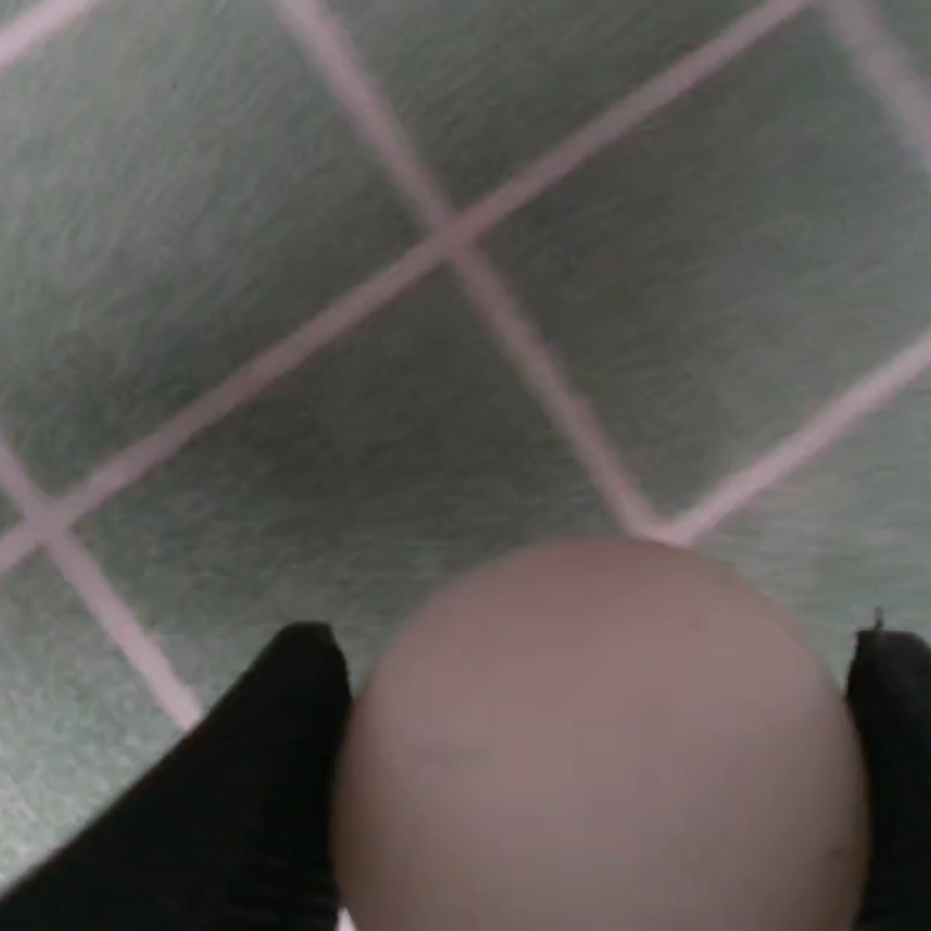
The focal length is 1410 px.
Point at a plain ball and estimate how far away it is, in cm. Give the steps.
Position in the image: (604, 772)
Edges: (346, 735), (855, 735)
Apparent size = 855 - 346 = 509 px
Actual size ≈ 3.6 cm
Depth = focal length · actual size / apparent size = 1410 · 3.6 / 509 = 10.0 cm
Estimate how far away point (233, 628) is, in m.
0.136
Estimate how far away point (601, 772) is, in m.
0.092
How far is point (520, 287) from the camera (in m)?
0.140
